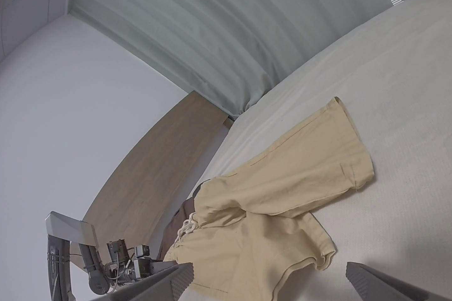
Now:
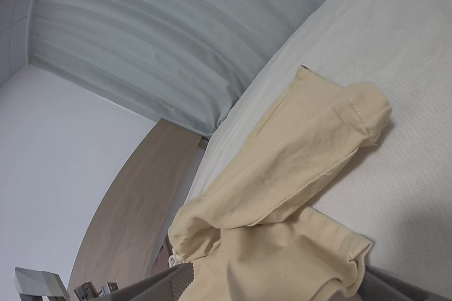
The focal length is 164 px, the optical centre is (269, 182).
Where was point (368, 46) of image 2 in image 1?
[390, 103]
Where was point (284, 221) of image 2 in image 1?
[293, 218]
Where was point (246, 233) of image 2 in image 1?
[267, 219]
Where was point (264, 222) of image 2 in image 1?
[280, 215]
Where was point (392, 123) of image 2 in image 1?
[375, 179]
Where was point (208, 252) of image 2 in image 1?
[225, 224]
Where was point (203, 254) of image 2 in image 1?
[221, 225]
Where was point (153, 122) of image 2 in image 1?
[185, 92]
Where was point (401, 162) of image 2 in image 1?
[369, 205]
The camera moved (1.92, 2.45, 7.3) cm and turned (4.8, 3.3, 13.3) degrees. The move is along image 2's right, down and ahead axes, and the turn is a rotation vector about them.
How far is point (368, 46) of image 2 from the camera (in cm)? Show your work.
Match in image 1: (390, 103)
Lens distortion: too large to triangulate
Depth ≈ 13.8 cm
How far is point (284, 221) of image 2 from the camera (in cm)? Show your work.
Match in image 1: (293, 218)
Lens distortion: small
Without the rotation = (293, 218) rotated by (-4.8, -3.3, -13.3) degrees = (293, 227)
Disparity in x = 293 − 284 = 9 px, too small to triangulate
Depth ≈ 12.4 cm
